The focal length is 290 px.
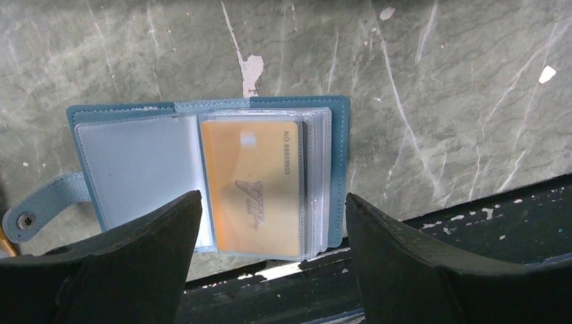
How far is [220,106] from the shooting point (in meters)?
0.17

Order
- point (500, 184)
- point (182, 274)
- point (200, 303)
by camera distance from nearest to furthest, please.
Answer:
1. point (182, 274)
2. point (500, 184)
3. point (200, 303)

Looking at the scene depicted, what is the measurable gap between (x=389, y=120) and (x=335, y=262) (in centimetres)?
10.9

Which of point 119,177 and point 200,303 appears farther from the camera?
point 200,303

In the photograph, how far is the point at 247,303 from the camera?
0.23 m

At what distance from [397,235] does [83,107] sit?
0.17 m

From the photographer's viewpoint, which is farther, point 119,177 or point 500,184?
point 500,184

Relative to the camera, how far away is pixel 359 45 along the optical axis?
16.6 cm

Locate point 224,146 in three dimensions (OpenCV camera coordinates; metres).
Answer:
(-0.034, -0.009, 0.164)

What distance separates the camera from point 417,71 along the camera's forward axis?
0.564ft

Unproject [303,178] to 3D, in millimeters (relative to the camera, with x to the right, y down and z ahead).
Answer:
(10, 9, 165)

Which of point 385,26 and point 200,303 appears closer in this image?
point 385,26

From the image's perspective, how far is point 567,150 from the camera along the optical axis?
19.4cm

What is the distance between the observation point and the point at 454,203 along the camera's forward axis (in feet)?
0.67

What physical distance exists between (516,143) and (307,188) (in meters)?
0.14

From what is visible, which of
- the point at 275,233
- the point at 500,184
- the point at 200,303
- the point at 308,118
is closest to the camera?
the point at 308,118

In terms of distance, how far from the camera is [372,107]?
17.8 cm

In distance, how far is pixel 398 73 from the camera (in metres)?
0.17

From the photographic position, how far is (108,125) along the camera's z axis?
154mm

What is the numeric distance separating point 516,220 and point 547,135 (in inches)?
2.49

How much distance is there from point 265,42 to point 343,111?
0.06 metres

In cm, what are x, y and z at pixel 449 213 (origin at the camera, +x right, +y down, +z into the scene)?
(11.7, 3.7, 20.8)

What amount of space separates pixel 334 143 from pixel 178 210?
0.328ft
